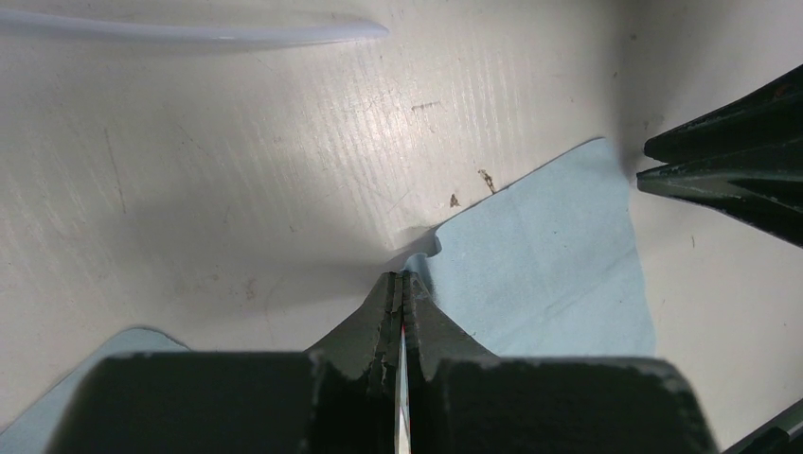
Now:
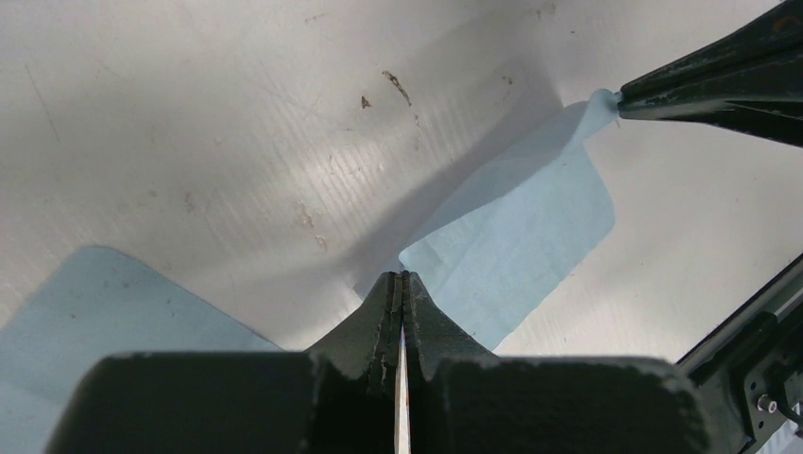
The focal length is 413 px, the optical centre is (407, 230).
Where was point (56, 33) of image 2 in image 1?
[145, 98]
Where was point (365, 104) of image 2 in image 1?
[454, 203]
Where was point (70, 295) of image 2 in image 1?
hidden
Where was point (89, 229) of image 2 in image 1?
[140, 309]
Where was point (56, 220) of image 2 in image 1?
[106, 297]
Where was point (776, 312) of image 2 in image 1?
[788, 431]
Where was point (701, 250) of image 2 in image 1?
[738, 370]
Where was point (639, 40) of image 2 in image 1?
hidden
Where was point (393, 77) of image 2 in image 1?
[488, 176]
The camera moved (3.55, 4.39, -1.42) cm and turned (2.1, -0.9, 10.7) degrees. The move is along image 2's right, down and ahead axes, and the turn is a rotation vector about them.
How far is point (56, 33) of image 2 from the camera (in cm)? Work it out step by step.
In image 1: (145, 98)
Lens distortion: small
Without the rotation = (145, 98) rotated by (-2.1, 0.9, -10.7) degrees = (138, 165)
Parallax in y = 165 - 33 = 132 px
Pixels from centre = 165 - 230 = -65 px
Depth = (focal length · move down - pixels from centre · move ahead) / parallax = (413 · 4.39 - (-65) · (-1.42)) / 132 = (1813.07 - 92.3) / 132 = 1720.77 / 132 = 13.0 cm
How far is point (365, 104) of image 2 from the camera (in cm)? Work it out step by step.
In image 1: (454, 203)
Lens distortion: small
Without the rotation = (454, 203) rotated by (-2.1, 0.9, -10.7) degrees = (456, 209)
Parallax in y = 209 - 104 = 105 px
Pixels from centre = 209 - 230 = -21 px
Depth = (focal length · move down - pixels from centre · move ahead) / parallax = (413 · 4.39 - (-21) · (-1.42)) / 105 = (1813.07 - 29.82) / 105 = 1783.25 / 105 = 17.0 cm
